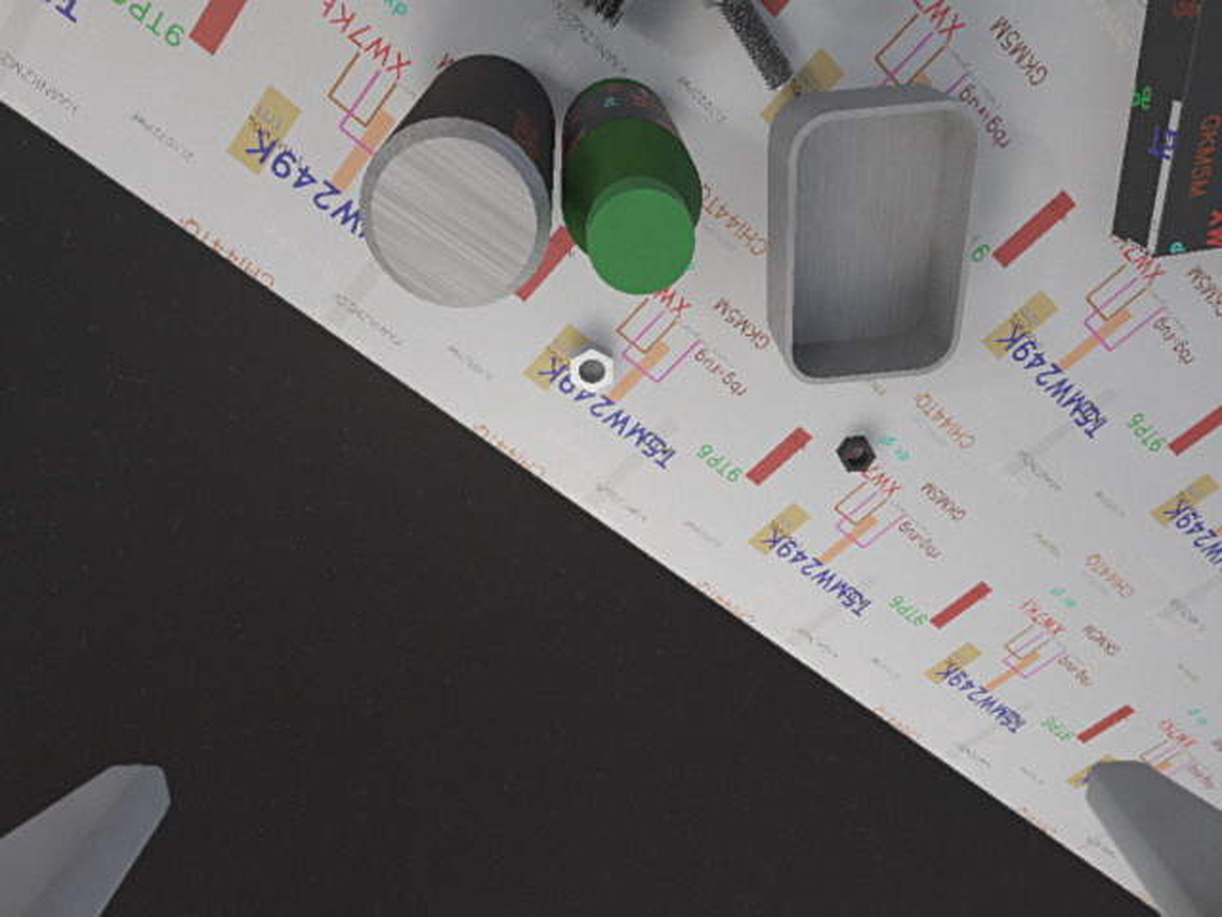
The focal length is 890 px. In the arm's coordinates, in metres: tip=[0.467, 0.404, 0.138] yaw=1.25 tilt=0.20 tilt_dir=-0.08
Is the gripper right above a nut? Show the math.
Nut: pixel (585, 354)
Going straight down, the gripper lands at: (588, 246)
Gap right in the image ≈ -0.002 m
Gap up in the image ≈ -0.083 m
Image right, in the arm's axes = (cos(yaw), sin(yaw)) = (cos(1.25), sin(1.25)) = (0.315, 0.949)
Image up, in the arm's axes = (-sin(yaw), cos(yaw)) = (-0.949, 0.315)
Move = gap right * image right + gap up * image up = -0.002 * (0.315, 0.949) + (-0.083) * (-0.949, 0.315) = (0.078, -0.028) m
Target = tip + move = (0.467, 0.404) + (0.078, -0.028) = (0.545, 0.376) m
Distance to move = sqrt(0.078^2 + (-0.028)^2) = 0.083 m
Lined up (within 0.02 m)? 0.083 >= 0.02, so no
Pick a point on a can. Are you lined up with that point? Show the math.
Can: pixel (464, 186)
Going straight down, the gripper lands at: (588, 246)
Gap right in the image ≈ -0.033 m
Gap up in the image ≈ 0.025 m
Image right, in the arm's axes = (cos(yaw), sin(yaw)) = (cos(1.25), sin(1.25)) = (0.315, 0.949)
Image up, in the arm's axes = (-sin(yaw), cos(yaw)) = (-0.949, 0.315)
Move = gap right * image right + gap up * image up = -0.033 * (0.315, 0.949) + 0.025 * (-0.949, 0.315) = (-0.034, -0.023) m
Target = tip + move = (0.467, 0.404) + (-0.034, -0.023) = (0.433, 0.381) m
Distance to move = sqrt((-0.034)^2 + (-0.023)^2) = 0.041 m
Lined up (within 0.02 m)? 0.041 >= 0.02, so no
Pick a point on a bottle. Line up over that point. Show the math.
Bottle: pixel (629, 186)
Going straight down, the gripper lands at: (588, 246)
Gap right in the image ≈ 0.011 m
Gap up in the image ≈ 0.024 m
Image right, in the arm's axes = (cos(yaw), sin(yaw)) = (cos(1.25), sin(1.25)) = (0.315, 0.949)
Image up, in the arm's axes = (-sin(yaw), cos(yaw)) = (-0.949, 0.315)
Move = gap right * image right + gap up * image up = 0.011 * (0.315, 0.949) + 0.024 * (-0.949, 0.315) = (-0.019, 0.018) m
Target = tip + move = (0.467, 0.404) + (-0.019, 0.018) = (0.448, 0.422) m
Distance to move = sqrt((-0.019)^2 + 0.018^2) = 0.026 m
Lined up before moving (within 0.02 m)? 0.026 >= 0.02, so no
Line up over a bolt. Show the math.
Bolt: pixel (757, 41)
Going straight down, the gripper lands at: (588, 246)
Gap right in the image ≈ 0.066 m
Gap up in the image ≈ 0.045 m
Image right, in the arm's axes = (cos(yaw), sin(yaw)) = (cos(1.25), sin(1.25)) = (0.315, 0.949)
Image up, in the arm's axes = (-sin(yaw), cos(yaw)) = (-0.949, 0.315)
Move = gap right * image right + gap up * image up = 0.066 * (0.315, 0.949) + 0.045 * (-0.949, 0.315) = (-0.022, 0.077) m
Target = tip + move = (0.467, 0.404) + (-0.022, 0.077) = (0.445, 0.481) m
Distance to move = sqrt((-0.022)^2 + 0.077^2) = 0.080 m
Lined up before moving (within 0.02 m)? 0.080 >= 0.02, so no
